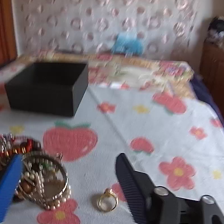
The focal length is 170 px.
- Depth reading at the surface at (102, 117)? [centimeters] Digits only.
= 29.5
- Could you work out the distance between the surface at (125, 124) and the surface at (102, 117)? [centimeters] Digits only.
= 4.2
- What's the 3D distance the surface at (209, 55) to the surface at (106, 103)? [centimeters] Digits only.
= 197.2
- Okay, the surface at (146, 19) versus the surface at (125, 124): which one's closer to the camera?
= surface at (125, 124)
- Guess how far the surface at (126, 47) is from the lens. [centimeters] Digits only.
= 197.3
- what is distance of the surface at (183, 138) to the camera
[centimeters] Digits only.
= 26.6
